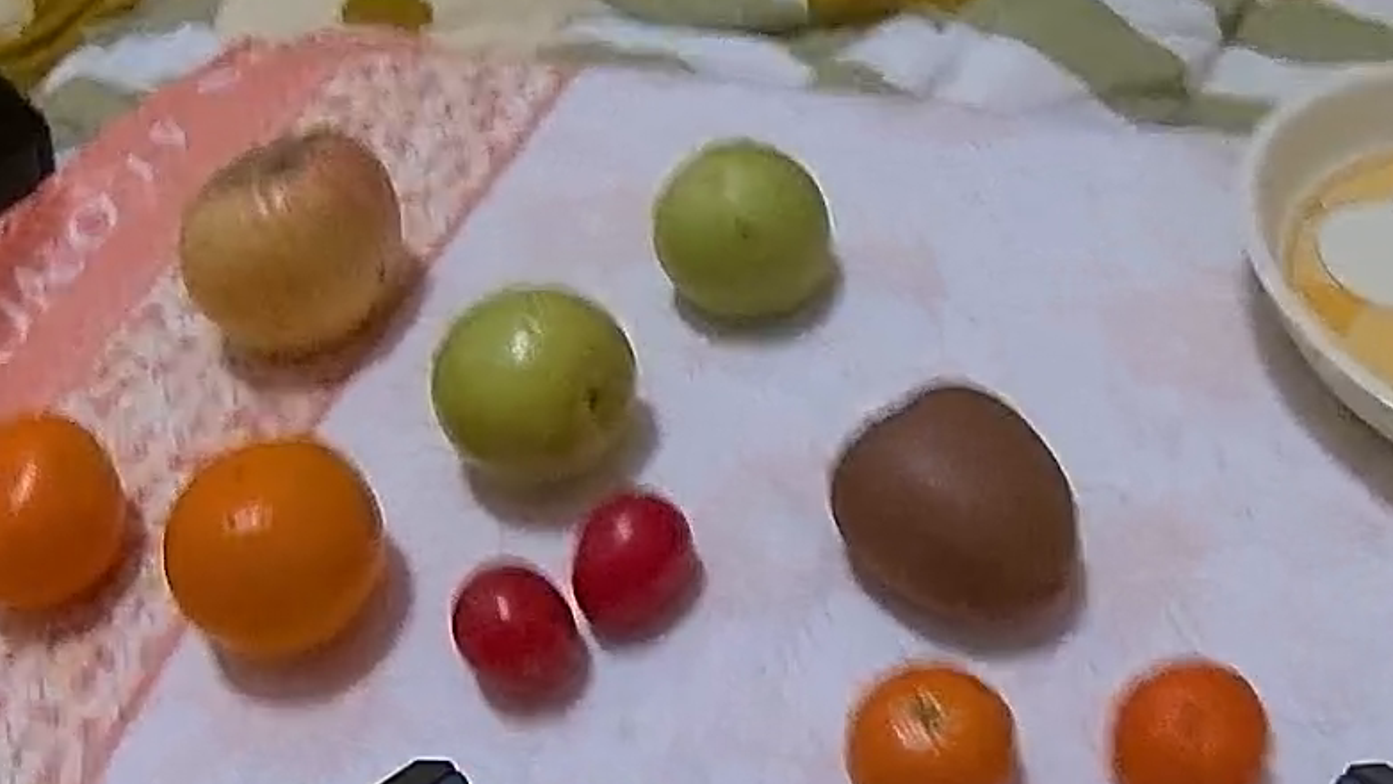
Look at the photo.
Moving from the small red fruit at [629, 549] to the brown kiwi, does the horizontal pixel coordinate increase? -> Yes.
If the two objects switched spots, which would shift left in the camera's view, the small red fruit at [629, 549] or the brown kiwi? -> The brown kiwi.
